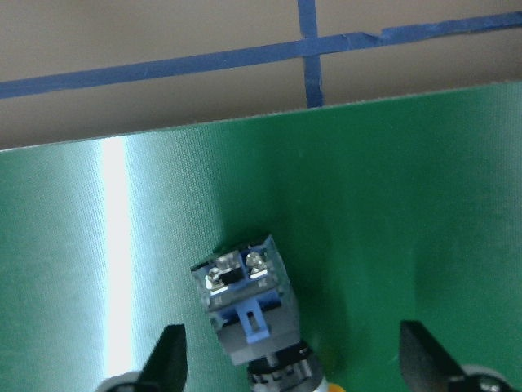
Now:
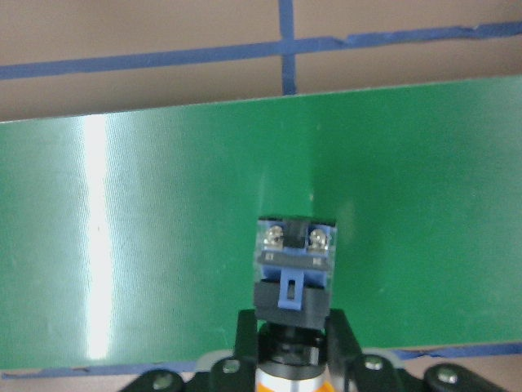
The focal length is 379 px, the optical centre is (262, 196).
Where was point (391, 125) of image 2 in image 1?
[454, 138]
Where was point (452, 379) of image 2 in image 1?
on the gripper
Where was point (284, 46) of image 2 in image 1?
[306, 46]
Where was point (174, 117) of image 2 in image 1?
[175, 139]
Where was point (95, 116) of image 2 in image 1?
[76, 142]
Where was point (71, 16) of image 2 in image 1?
[55, 24]
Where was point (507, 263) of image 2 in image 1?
out of view
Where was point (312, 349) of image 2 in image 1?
moved
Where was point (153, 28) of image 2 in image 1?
[151, 32]
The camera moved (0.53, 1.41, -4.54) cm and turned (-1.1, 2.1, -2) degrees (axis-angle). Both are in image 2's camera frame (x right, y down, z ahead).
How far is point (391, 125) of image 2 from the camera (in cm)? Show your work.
Match in image 1: (454, 138)
Lens distortion: small
Without the rotation = (454, 138) rotated by (1.1, -2.1, 2) degrees = (439, 138)
Parallax in x = 439 - 391 = 48 px
Pixels from centre = 439 - 262 = 177 px
Depth = (focal length · move right - pixels from centre · move ahead) / parallax = (379 · 0.53 - 177 · (-4.54)) / 48 = (200.87 - (-803.58)) / 48 = 1004.45 / 48 = 20.9 cm
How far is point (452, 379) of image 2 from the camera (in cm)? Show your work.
Match in image 1: it moves with the camera, so can't triangulate
Depth ≈ 10.1 cm
